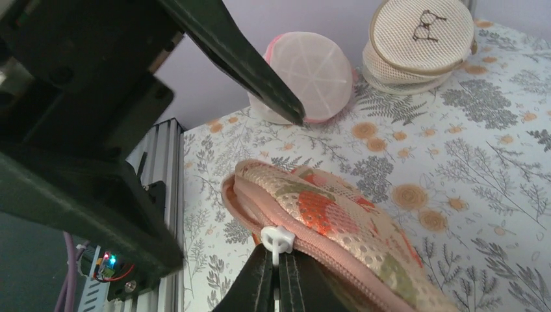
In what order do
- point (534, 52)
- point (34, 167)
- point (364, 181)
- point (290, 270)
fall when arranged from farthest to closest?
point (534, 52) → point (364, 181) → point (34, 167) → point (290, 270)

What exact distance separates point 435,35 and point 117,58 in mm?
473

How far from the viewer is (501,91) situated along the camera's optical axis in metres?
0.443

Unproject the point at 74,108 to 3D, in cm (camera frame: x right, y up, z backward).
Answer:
(-8.7, 2.2, -11.9)

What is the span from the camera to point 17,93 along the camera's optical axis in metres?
0.105

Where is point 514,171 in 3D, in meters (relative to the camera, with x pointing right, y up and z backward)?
(0.298, -0.017, -0.345)

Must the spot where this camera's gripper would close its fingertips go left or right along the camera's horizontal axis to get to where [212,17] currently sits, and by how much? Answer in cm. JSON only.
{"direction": "left", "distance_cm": 2.3}

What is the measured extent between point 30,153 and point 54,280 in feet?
1.476

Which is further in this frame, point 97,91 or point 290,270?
point 97,91

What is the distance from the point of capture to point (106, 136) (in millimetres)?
136

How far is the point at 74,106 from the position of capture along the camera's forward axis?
4.65 inches

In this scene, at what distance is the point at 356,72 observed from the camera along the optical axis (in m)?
0.593

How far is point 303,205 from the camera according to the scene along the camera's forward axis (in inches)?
3.39

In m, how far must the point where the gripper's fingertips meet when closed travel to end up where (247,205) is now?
0.021

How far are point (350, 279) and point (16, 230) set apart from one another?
28.01 inches

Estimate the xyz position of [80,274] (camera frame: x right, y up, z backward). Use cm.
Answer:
(-29.6, -17.5, -41.6)

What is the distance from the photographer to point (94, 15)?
0.099 m

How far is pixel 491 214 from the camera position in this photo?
31.7cm

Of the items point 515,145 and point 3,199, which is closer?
point 3,199

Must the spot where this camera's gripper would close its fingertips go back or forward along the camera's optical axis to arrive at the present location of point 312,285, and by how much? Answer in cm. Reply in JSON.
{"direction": "back", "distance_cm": 3.2}

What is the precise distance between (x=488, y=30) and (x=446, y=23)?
220 millimetres

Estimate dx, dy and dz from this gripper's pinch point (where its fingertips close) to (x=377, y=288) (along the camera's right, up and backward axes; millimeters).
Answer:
(23, 2, 26)

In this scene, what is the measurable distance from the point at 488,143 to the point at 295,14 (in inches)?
16.48

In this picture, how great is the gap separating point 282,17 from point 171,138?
346 millimetres

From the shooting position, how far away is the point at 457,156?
1.259 ft

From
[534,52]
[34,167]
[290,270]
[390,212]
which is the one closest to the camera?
[290,270]

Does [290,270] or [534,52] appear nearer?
[290,270]
